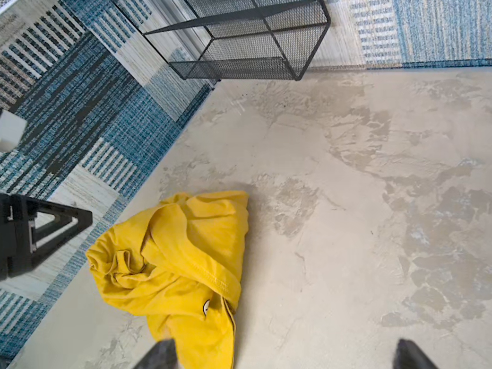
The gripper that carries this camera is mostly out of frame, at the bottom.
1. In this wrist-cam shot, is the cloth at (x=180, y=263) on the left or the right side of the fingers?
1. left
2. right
1. left
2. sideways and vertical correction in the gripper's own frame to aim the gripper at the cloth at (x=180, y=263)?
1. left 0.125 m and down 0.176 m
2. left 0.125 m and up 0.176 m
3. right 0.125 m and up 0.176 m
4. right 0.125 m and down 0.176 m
1. left 0.125 m and down 0.176 m
